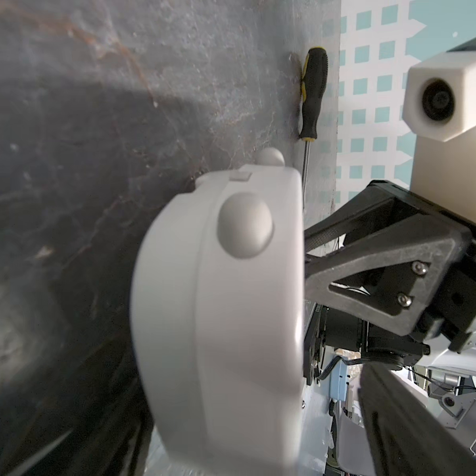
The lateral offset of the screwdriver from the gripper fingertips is 59 mm right.
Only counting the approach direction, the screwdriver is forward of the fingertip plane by 234 mm.
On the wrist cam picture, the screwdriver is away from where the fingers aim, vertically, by 107 mm up.
